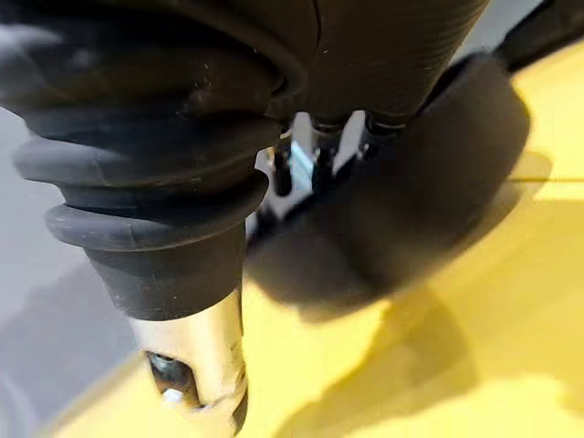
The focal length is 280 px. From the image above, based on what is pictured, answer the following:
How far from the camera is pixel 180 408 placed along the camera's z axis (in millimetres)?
87

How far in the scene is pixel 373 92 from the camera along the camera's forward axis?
8.2cm

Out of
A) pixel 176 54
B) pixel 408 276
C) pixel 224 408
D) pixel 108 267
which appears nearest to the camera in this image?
pixel 176 54

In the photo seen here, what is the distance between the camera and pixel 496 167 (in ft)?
0.366

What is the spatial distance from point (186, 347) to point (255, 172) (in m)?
0.052

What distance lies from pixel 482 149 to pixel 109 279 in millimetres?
134

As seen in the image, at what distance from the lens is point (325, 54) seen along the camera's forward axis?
0.066 metres

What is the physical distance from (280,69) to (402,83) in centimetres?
3.9

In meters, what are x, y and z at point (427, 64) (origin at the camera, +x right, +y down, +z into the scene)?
(0.038, -0.044, 0.073)

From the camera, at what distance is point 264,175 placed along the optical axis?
0.078 metres

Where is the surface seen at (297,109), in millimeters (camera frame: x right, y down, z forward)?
(4, -38, 87)

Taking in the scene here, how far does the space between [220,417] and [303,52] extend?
0.373 ft

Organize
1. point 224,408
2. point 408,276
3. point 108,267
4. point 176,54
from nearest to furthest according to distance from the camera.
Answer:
point 176,54, point 108,267, point 224,408, point 408,276

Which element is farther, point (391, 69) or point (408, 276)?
point (408, 276)

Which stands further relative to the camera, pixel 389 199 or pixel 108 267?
pixel 389 199

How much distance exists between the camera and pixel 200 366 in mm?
83

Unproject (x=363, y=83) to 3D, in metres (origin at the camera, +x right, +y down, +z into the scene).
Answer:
(0.022, -0.042, 0.078)

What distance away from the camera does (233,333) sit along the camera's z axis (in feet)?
0.279

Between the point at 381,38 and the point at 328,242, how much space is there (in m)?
0.072

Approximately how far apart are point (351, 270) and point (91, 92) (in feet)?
0.335

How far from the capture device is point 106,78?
0.042 meters

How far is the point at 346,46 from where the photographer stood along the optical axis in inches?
2.54
